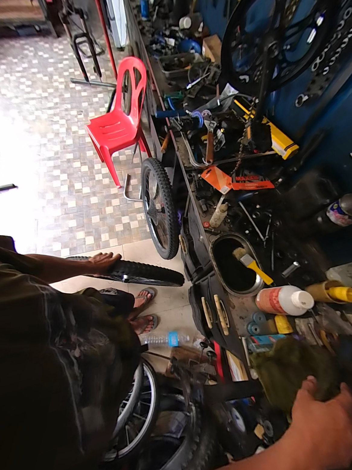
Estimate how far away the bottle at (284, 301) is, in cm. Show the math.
Opposite edges: (256, 297), (314, 304)
Physical size ≈ 16.4 cm
Apparent size = √((314 − 256)² + (304 − 297)²) = 58 px
Focal length ≈ 180 px
Distance = focal length × physical size / apparent size = 180 × 16.4 / 58 = 50.9 cm
